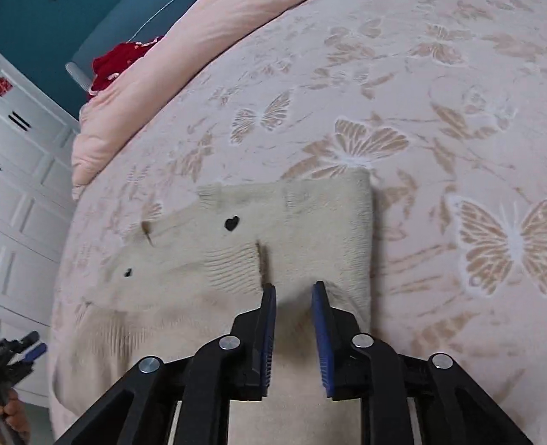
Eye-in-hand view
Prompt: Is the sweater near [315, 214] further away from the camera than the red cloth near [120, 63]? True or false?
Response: False

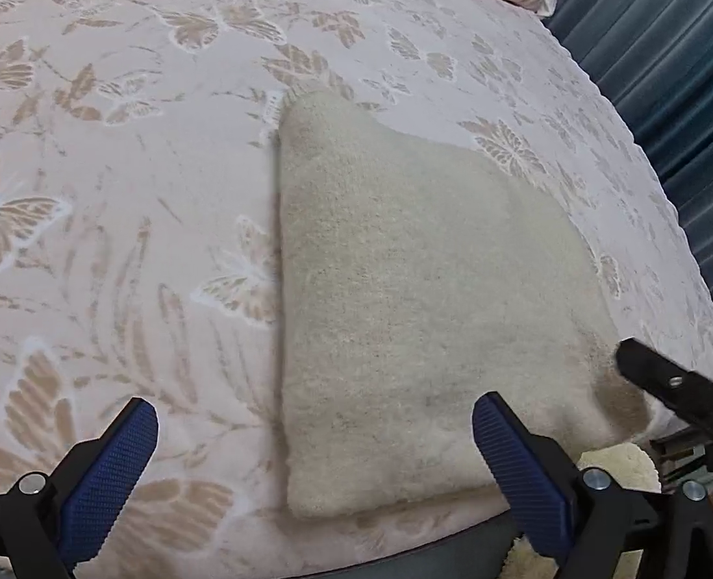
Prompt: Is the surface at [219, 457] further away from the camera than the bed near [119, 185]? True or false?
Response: False

